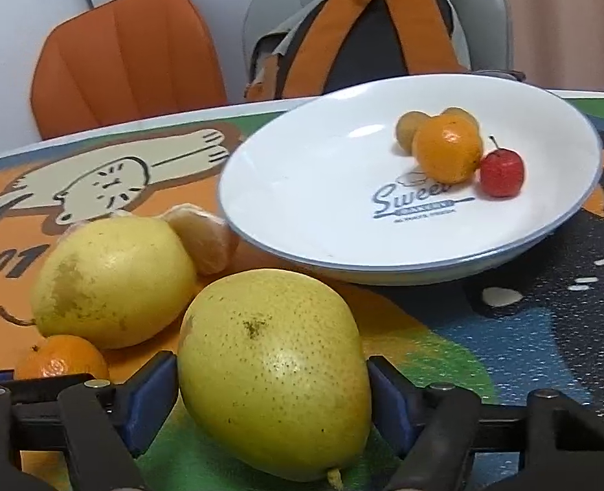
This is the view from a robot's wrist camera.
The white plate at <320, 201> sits 11.0 inches from the camera.
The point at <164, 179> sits 15.4 inches from the camera.
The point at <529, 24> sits 46.9 inches from the camera.
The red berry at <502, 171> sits 9.3 inches from the camera.
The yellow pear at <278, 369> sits 4.6 inches from the camera.
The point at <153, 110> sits 42.4 inches from the camera.
